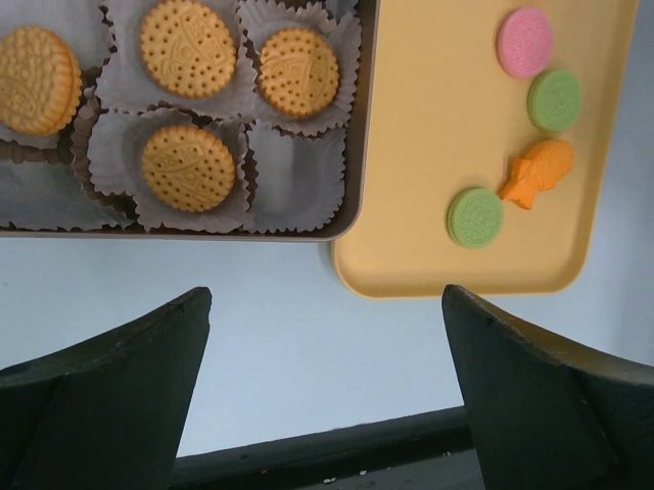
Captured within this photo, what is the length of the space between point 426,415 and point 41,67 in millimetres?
335

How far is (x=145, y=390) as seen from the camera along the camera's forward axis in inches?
3.80

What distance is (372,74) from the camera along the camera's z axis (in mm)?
195

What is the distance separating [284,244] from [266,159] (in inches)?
2.44

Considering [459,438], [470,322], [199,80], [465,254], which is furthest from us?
[459,438]

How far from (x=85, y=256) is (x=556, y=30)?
0.349 metres

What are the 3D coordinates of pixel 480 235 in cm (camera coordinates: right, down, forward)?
(11.0, -0.9, 29.2)

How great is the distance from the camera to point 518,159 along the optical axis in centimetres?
28.9

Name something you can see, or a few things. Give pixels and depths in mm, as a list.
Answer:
- pink cookie (525,43): 275 mm
- tin (354,153): 223 mm

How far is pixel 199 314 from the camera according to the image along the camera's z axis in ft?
0.446

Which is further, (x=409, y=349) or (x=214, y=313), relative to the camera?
(x=409, y=349)

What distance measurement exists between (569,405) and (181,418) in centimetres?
10.3

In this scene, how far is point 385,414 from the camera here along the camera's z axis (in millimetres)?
310

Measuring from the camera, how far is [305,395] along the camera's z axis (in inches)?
11.21

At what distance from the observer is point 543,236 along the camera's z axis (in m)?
0.319

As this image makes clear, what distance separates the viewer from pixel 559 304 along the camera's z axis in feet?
1.128

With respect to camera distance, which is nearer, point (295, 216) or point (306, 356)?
point (295, 216)

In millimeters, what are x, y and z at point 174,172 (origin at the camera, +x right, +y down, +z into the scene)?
(-82, -40, 209)
